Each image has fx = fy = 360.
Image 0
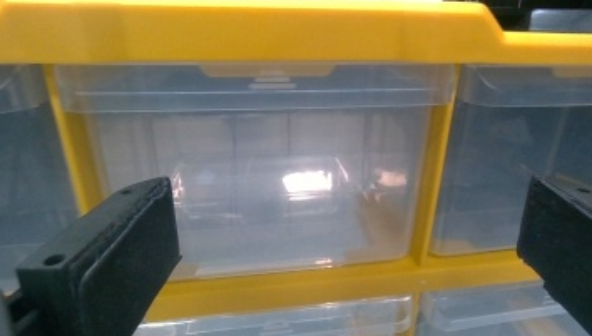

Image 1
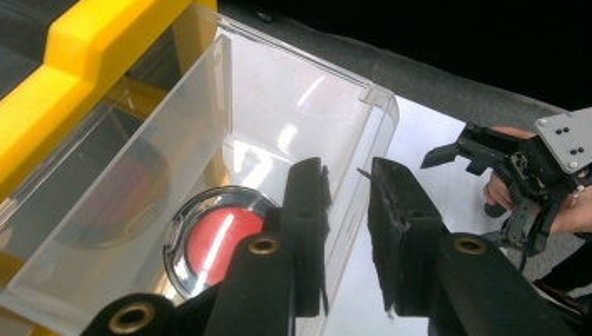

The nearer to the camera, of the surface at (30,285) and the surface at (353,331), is the surface at (30,285).
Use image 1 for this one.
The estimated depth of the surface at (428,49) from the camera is 154 centimetres.
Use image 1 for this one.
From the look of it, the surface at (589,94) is 149 centimetres from the camera.
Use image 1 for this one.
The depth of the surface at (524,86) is 155 centimetres.
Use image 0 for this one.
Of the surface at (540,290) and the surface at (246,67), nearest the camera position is the surface at (246,67).
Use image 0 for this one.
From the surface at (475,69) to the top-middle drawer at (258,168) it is 8 centimetres.
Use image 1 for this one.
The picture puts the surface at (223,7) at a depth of 168 centimetres.
